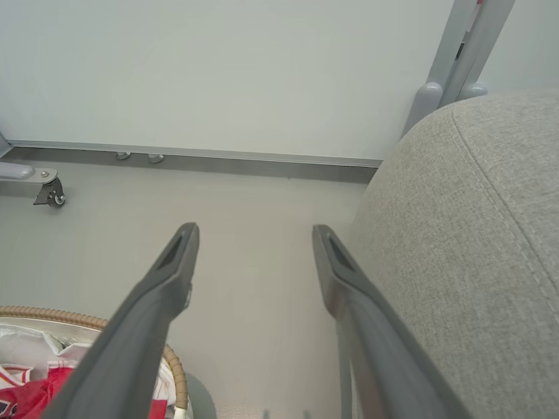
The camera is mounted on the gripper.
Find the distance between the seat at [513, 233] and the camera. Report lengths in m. About 0.159m from the camera.
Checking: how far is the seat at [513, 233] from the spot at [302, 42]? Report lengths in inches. I get 16.4in.
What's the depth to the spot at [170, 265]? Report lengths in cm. Roughly 8.4cm from the viewpoint.
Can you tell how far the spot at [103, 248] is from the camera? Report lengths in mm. Close to 520mm.
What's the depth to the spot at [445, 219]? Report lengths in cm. The depth is 19.3cm.
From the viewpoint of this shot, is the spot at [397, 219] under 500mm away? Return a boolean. true
